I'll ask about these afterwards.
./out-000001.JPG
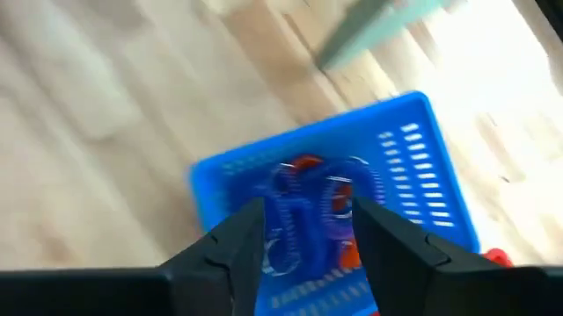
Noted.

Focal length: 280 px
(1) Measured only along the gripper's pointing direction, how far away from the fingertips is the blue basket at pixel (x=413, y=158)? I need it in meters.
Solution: 0.091
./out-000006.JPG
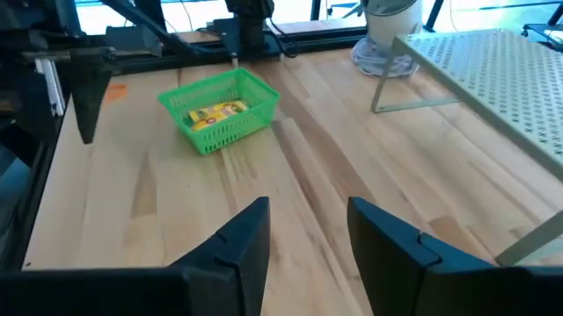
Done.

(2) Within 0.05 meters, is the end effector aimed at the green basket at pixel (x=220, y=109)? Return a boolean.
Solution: false
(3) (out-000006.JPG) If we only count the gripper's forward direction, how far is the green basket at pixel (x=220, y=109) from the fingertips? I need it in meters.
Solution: 0.360
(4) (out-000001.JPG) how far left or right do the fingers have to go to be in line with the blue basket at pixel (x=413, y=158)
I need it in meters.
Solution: 0.079 to the right
